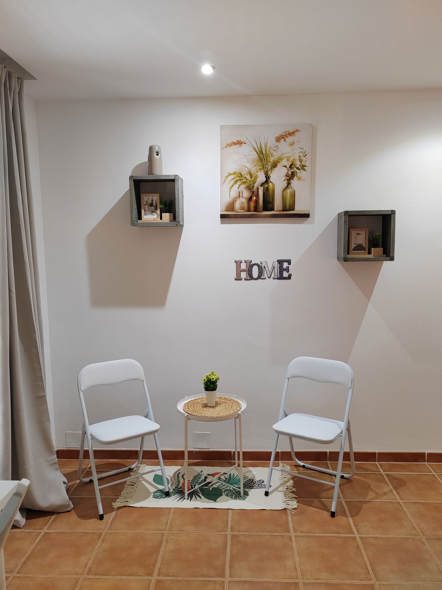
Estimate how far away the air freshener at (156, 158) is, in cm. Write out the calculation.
Edge pixels: (154, 144), (155, 174)
Real size ≈ 19.3 cm
Apparent size = √((155 - 154)² + (174 - 144)²) = 30 px
Focal length ≈ 460 px
Depth = focal length × real size / apparent size = 460 × 19.3 / 30 = 295.9 cm
